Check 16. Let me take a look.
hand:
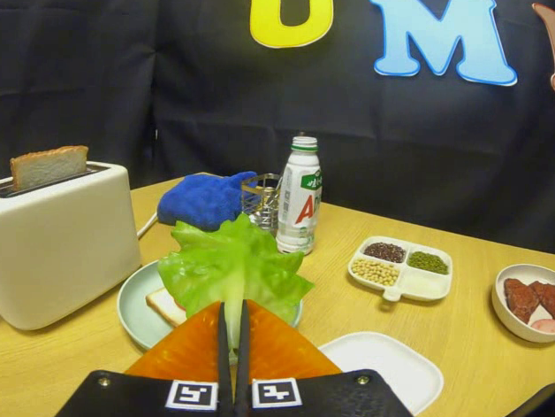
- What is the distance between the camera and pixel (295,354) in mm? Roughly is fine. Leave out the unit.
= 97
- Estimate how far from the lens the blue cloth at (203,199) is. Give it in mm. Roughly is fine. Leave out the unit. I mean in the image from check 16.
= 552
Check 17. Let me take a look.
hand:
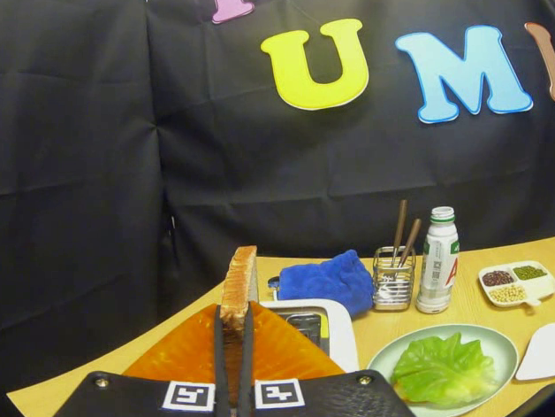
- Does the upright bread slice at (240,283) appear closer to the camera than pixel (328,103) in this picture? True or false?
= True
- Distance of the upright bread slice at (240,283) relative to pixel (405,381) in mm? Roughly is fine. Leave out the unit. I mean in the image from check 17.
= 304
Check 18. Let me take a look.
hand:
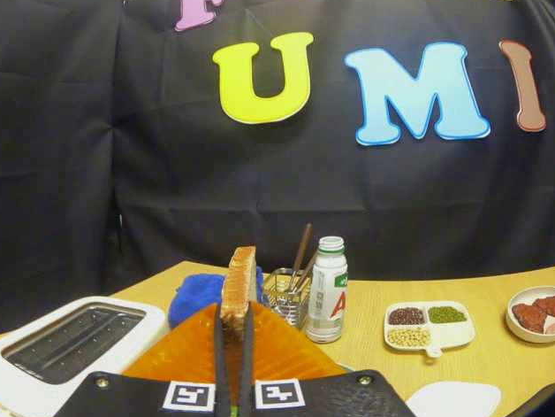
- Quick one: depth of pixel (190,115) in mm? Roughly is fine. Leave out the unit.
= 869
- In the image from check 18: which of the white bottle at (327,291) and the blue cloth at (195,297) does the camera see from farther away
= blue cloth
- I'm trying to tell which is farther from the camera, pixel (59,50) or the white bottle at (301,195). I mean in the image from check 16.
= pixel (59,50)
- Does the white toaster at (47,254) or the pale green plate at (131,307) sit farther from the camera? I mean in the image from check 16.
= pale green plate
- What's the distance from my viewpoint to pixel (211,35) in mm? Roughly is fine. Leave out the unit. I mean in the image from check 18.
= 822
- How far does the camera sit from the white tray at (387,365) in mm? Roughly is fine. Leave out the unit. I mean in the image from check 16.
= 244
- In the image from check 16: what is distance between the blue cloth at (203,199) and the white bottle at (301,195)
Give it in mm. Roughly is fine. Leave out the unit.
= 213
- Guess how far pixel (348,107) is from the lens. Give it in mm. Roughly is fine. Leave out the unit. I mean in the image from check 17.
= 762
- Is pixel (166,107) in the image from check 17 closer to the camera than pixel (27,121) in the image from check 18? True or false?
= False
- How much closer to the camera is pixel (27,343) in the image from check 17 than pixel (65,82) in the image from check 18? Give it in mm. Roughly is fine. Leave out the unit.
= 238
